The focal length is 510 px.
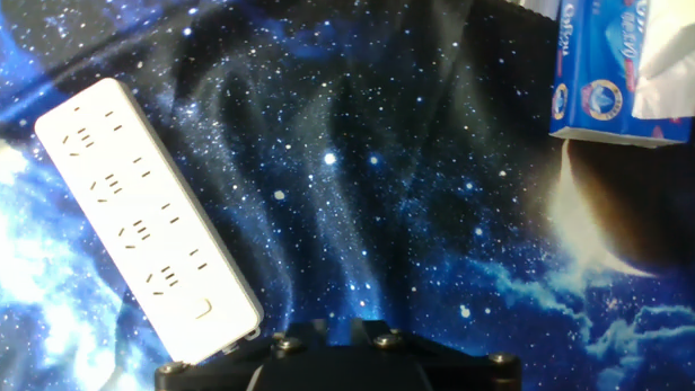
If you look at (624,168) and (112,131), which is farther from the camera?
(624,168)

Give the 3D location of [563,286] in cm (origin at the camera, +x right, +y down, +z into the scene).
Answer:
(18.0, 7.6, 42.7)

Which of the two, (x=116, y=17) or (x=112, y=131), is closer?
(x=112, y=131)

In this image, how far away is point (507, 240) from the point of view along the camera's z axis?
16.78 inches

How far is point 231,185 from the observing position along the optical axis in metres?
0.42

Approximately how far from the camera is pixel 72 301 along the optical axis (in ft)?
1.39

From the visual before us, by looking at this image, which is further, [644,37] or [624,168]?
[624,168]

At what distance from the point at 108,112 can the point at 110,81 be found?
0.02 meters

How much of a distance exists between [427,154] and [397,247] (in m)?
0.08

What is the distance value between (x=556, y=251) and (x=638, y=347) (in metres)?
0.10

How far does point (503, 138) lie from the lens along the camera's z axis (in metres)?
0.42

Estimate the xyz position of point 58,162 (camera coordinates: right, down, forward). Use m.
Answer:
(-0.224, -0.025, 0.396)

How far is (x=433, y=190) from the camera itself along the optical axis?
1.394 ft

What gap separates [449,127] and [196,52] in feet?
0.72

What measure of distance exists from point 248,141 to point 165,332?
0.16 metres

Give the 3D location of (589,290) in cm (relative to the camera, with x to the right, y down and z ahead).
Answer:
(20.1, 7.9, 42.8)

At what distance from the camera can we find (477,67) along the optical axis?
424 mm

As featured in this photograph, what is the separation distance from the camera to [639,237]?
427mm

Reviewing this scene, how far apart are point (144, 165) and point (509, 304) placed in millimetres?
315

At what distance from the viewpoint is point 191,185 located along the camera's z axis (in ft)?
1.40

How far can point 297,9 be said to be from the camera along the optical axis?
1.389ft
